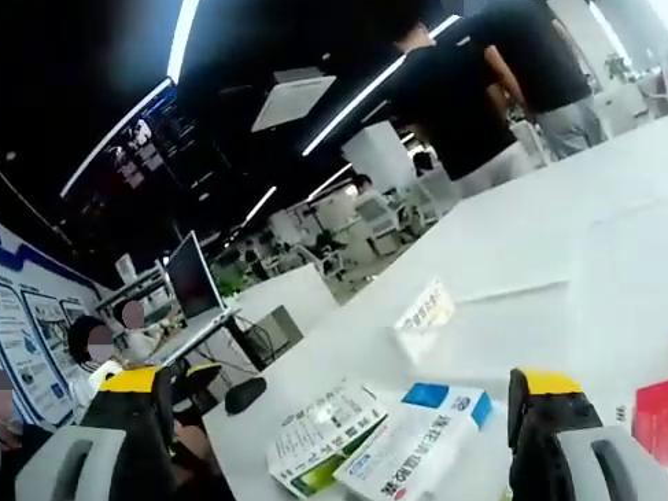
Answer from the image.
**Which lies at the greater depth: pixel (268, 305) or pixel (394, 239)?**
pixel (394, 239)

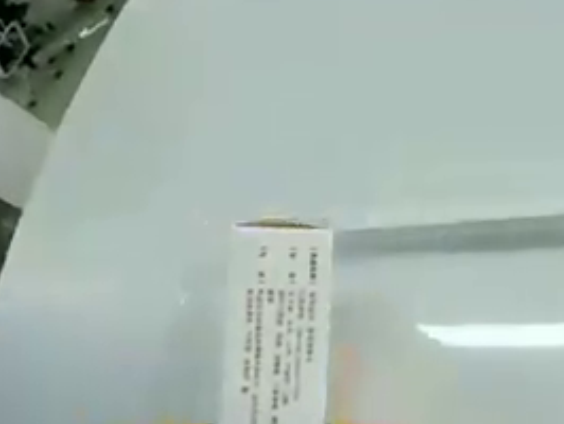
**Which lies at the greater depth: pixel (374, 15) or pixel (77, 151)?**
pixel (77, 151)

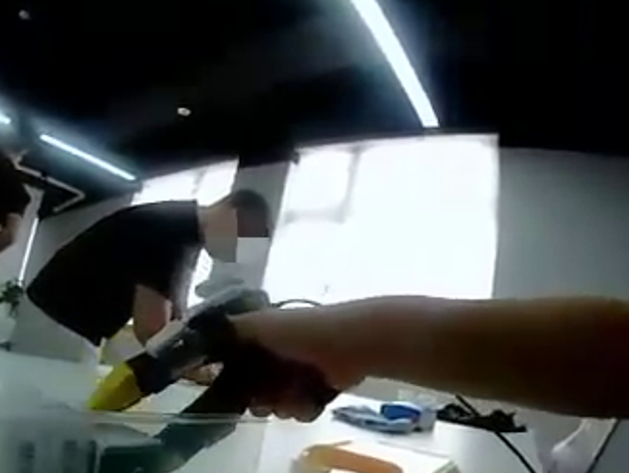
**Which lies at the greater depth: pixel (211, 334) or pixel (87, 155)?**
pixel (87, 155)

